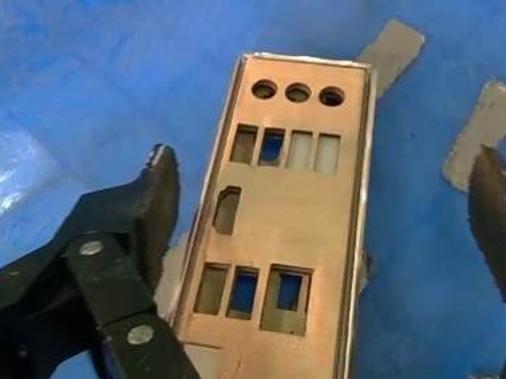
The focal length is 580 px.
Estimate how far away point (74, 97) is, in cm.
22.9
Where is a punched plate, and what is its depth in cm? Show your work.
Pixel: (269, 285)
Endpoints: (194, 230), (361, 246)
Apparent size = sqrt((361 - 194)^2 + (246 - 230)^2) = 168 px
Real size: about 5.0 cm
Distance = focal length * real size / apparent size = 580 * 5.0 / 168 = 17.3 cm
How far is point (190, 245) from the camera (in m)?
0.174
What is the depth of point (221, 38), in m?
0.243
